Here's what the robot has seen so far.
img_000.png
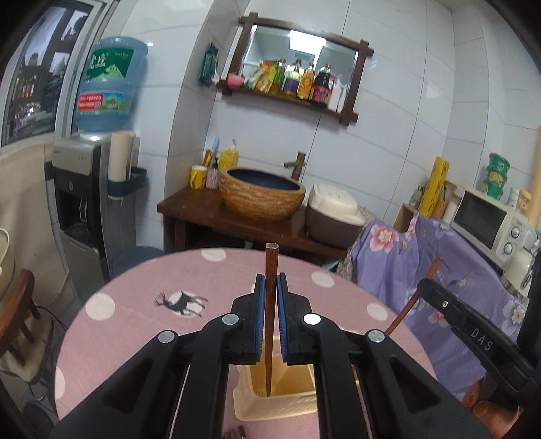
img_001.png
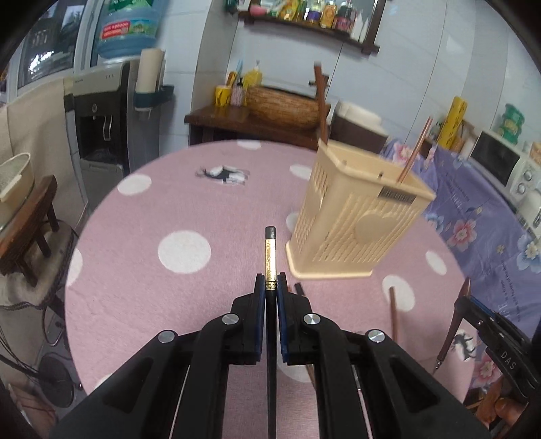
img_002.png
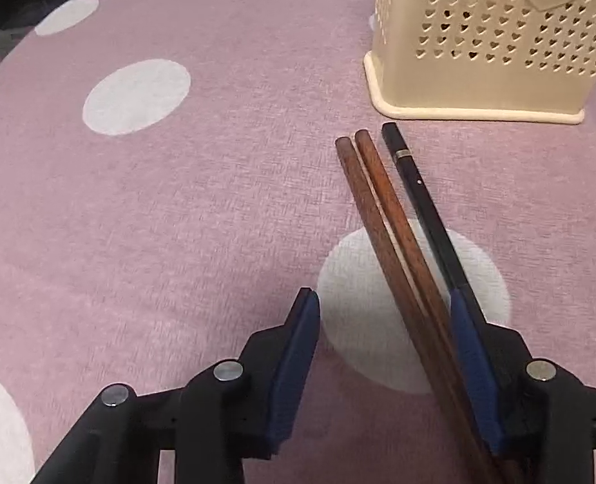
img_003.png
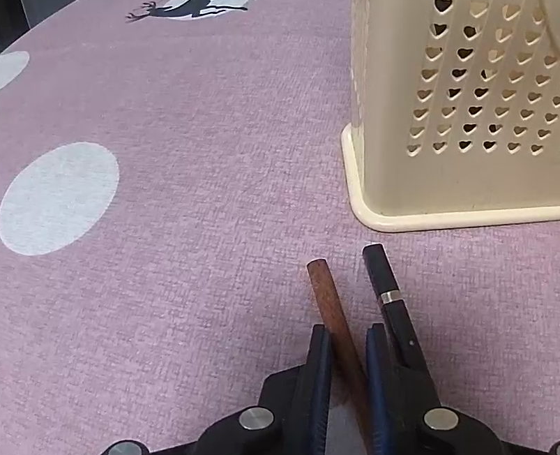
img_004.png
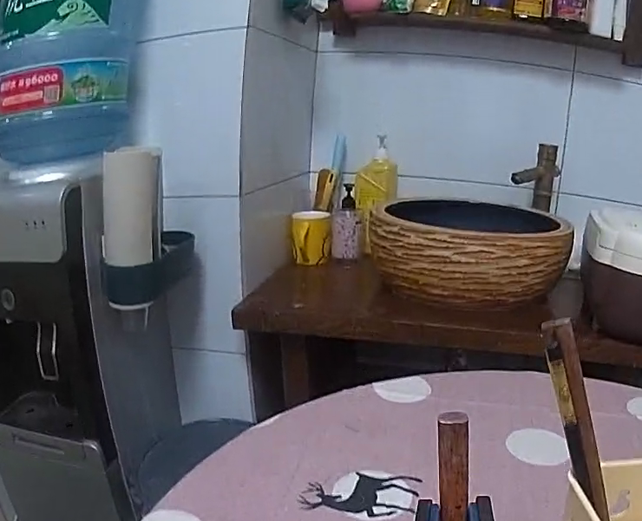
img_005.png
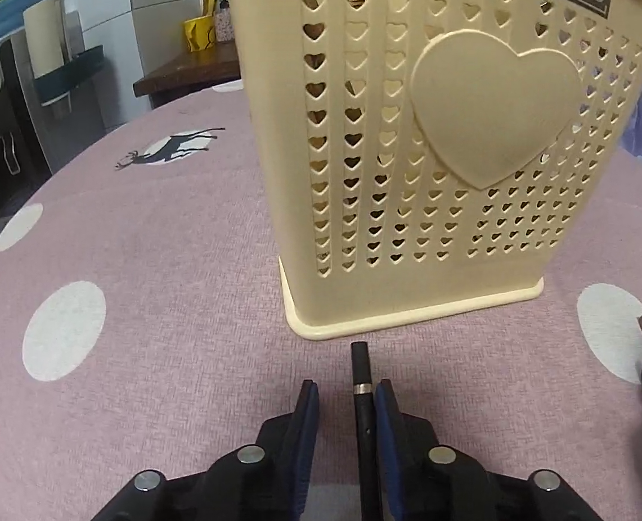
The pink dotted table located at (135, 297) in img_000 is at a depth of 34.1 cm.
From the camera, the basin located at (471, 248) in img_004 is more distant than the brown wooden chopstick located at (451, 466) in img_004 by 70.7 cm.
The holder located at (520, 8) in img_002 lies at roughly 12.6 cm from the camera.
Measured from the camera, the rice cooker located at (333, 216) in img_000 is 70.5 cm away.
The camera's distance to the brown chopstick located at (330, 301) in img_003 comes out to 13.4 cm.
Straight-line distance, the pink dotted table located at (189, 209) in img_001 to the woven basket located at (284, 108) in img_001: 60.1 cm.
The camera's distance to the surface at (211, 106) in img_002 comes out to 19.7 cm.
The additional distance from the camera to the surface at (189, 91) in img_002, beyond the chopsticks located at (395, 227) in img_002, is 5.8 cm.
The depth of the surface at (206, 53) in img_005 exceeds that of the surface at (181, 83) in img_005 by 9.8 cm.
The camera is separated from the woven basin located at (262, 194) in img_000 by 74.7 cm.
